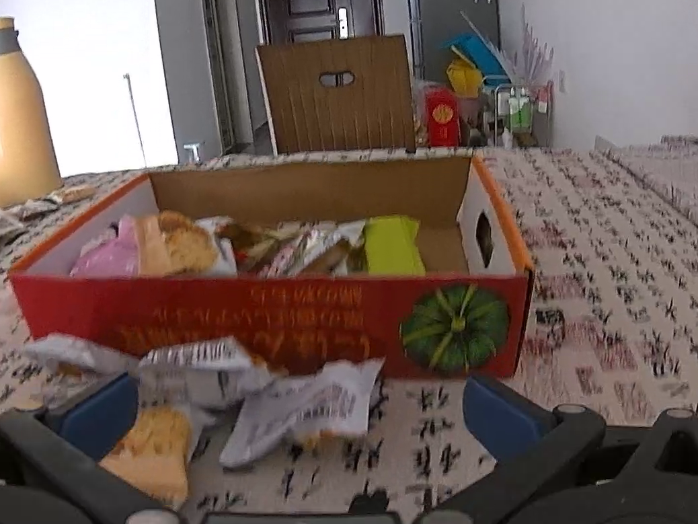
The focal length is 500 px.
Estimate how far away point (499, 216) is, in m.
0.310
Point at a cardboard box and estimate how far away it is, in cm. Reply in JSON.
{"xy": [332, 93], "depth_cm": 123.6}
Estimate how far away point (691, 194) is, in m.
0.459
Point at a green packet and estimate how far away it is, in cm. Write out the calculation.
Position in the image: (392, 251)
Endpoints: (364, 245), (415, 245)
Span in the image = 415 - 364 = 51 px
Physical span ~ 3.5 cm
Depth = focal length * physical span / span in the image = 500 * 3.5 / 51 = 34.3 cm
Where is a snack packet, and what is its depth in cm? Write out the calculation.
Position in the image: (216, 372)
Endpoints: (199, 341), (209, 408)
Span in the image = sqrt((209 - 199)**2 + (408 - 341)**2) = 68 px
Physical span ~ 3.3 cm
Depth = focal length * physical span / span in the image = 500 * 3.3 / 68 = 24.3 cm
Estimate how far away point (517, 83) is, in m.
2.174
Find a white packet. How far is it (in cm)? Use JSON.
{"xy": [332, 400], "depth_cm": 21.8}
